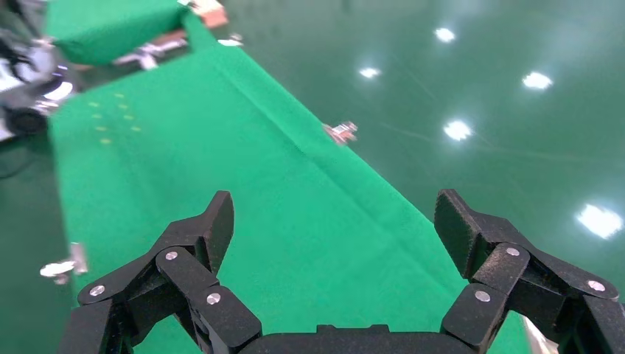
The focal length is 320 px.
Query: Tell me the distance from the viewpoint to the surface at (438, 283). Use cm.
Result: approx. 47.5 cm
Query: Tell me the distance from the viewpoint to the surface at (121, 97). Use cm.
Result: approx. 91.0 cm
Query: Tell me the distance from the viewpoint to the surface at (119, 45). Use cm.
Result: approx. 127.8 cm
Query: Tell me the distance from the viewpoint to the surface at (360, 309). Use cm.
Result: approx. 47.1 cm
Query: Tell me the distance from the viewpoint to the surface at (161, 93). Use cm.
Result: approx. 90.2 cm
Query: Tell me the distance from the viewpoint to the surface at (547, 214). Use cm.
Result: approx. 53.6 cm
